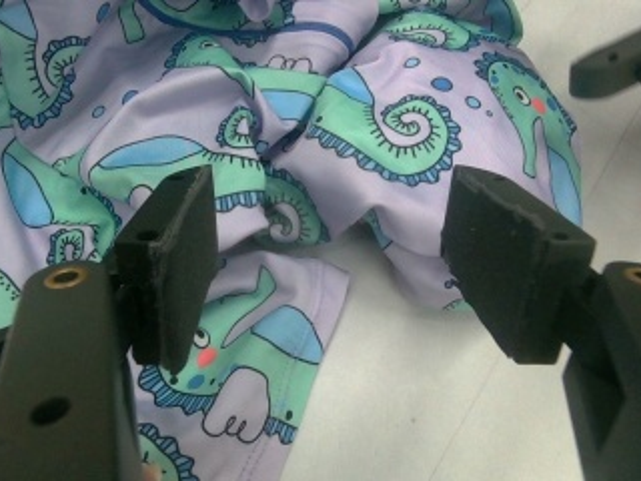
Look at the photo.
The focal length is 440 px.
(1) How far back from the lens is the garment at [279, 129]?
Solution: 0.166 m
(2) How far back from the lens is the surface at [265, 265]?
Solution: 0.168 m
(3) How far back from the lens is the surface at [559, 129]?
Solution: 0.187 m
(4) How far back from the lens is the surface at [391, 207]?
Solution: 0.140 m
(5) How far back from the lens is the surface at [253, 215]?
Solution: 0.147 m
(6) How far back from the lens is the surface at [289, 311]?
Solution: 0.167 m
